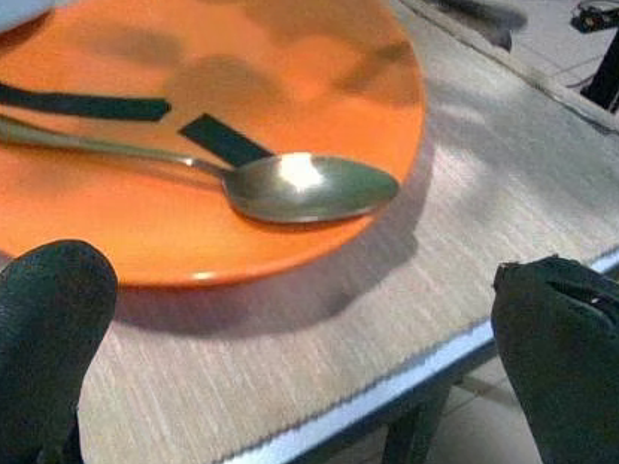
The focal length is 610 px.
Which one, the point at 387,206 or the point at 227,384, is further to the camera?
the point at 387,206

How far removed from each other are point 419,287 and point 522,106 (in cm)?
11.0

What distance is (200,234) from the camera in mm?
213

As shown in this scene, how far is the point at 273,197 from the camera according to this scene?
8.18 inches

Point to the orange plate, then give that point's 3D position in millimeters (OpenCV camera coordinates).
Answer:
[157,72], at (-74, -77, 288)

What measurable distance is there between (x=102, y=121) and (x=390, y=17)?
144 millimetres

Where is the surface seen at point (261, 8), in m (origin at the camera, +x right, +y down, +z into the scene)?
(-0.025, -0.119, 0.319)

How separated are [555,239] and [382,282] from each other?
6.5 cm

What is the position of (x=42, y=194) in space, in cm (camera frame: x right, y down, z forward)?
(-10.3, -1.4, 22.6)

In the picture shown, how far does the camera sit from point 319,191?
0.207 m

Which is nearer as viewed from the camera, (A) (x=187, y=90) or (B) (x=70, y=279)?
(B) (x=70, y=279)

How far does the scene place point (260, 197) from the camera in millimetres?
210

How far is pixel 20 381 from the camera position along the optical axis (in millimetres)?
66

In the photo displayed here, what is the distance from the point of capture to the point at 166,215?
221mm

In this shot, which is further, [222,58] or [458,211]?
[222,58]

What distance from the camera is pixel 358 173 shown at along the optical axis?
21.3cm

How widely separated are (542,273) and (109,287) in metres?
0.067

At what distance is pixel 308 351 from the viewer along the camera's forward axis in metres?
0.191
